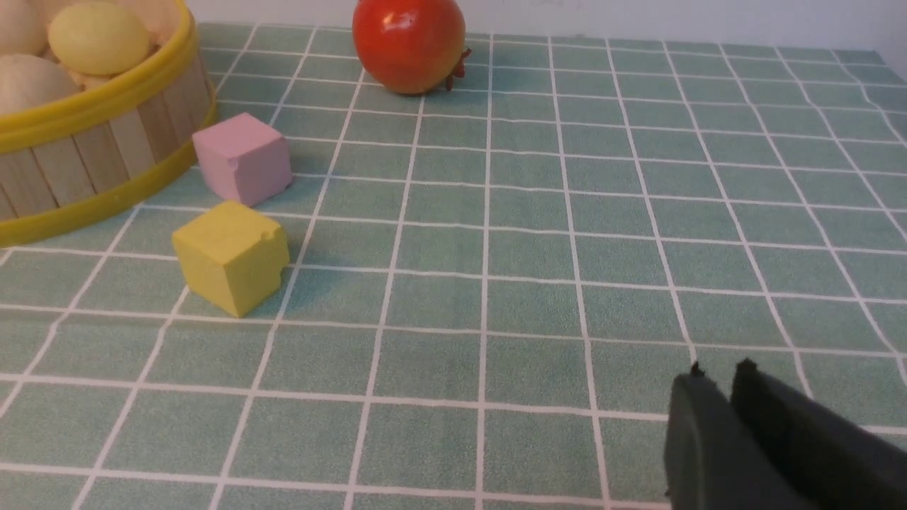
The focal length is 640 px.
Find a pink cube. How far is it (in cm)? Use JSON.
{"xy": [241, 146], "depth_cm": 35.0}
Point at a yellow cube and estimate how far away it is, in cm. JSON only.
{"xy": [231, 250], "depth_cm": 28.8}
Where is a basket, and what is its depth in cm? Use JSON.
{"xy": [96, 149], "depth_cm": 33.4}
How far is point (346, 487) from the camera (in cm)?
24.6
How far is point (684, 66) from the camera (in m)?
0.524
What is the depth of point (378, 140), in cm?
42.5
